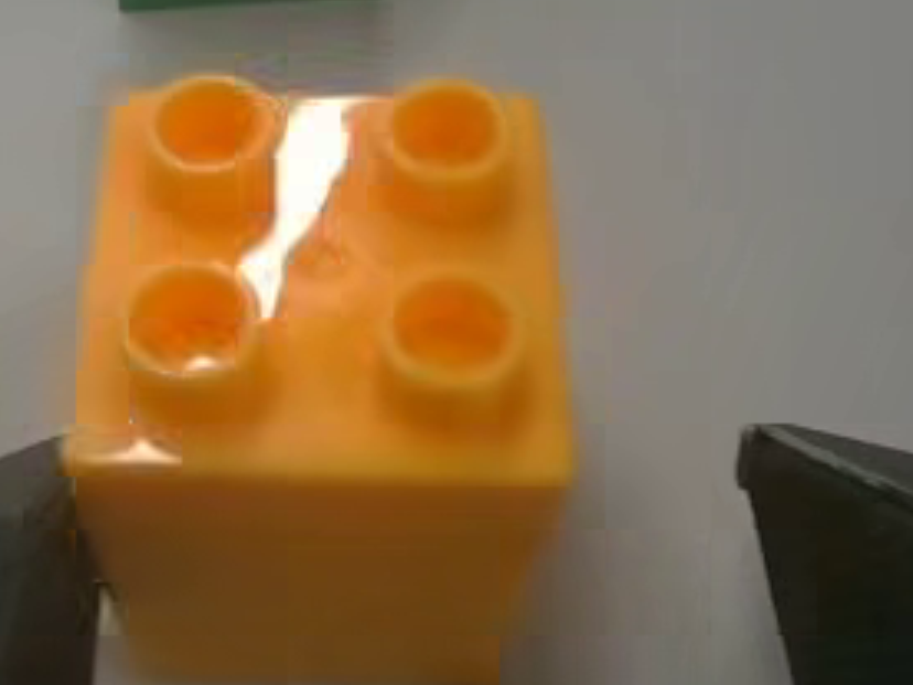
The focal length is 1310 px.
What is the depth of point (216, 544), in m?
0.087
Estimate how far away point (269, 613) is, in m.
0.092
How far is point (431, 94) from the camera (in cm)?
9.0
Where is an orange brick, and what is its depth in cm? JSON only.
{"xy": [322, 445], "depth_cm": 8.0}
